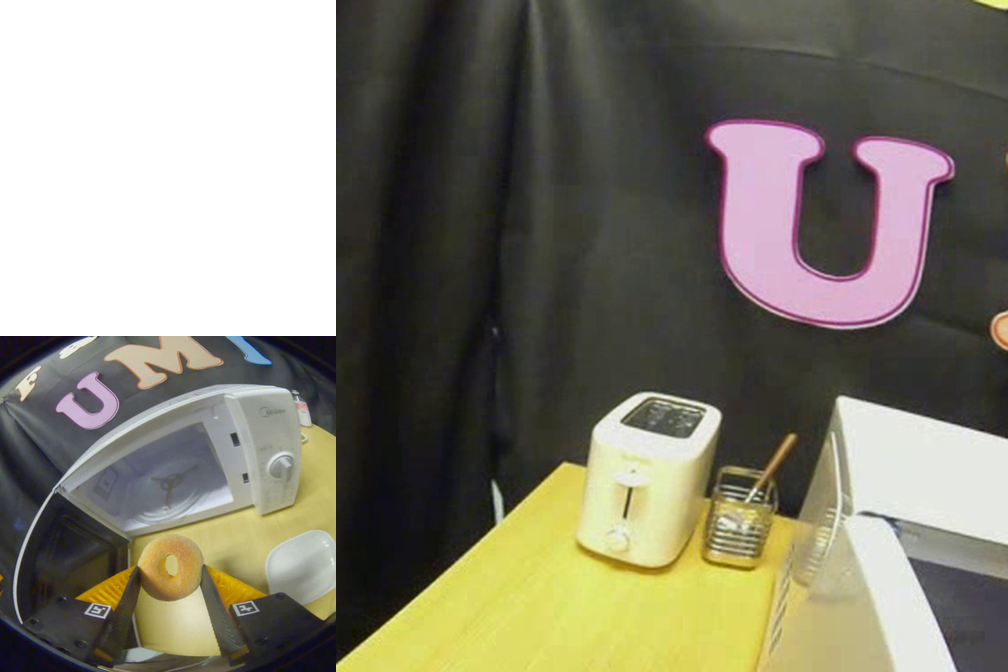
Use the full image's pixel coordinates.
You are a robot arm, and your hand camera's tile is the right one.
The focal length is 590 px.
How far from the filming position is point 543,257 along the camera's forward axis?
81.5 cm

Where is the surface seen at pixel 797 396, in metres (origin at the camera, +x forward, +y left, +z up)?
(0.787, -0.176, -0.087)

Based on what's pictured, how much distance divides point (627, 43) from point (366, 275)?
54.5cm

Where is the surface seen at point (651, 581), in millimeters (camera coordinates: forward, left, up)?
(564, 10, -293)

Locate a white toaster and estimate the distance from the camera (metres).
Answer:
(647,480), 0.568 metres

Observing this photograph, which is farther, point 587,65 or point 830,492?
point 587,65

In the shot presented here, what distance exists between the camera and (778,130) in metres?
0.733

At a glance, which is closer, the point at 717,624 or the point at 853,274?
the point at 717,624

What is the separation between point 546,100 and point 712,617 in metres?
0.799

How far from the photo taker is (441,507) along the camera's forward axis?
79.2cm

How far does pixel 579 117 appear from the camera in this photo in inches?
31.21

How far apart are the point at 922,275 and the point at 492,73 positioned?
652 millimetres

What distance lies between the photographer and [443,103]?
68.5 centimetres

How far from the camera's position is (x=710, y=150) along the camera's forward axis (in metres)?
0.775

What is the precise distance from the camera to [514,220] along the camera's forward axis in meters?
0.813

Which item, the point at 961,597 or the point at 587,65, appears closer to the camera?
the point at 961,597

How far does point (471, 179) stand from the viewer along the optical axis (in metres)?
0.735

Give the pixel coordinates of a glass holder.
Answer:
(739, 515)

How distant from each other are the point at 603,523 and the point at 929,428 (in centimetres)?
36.0
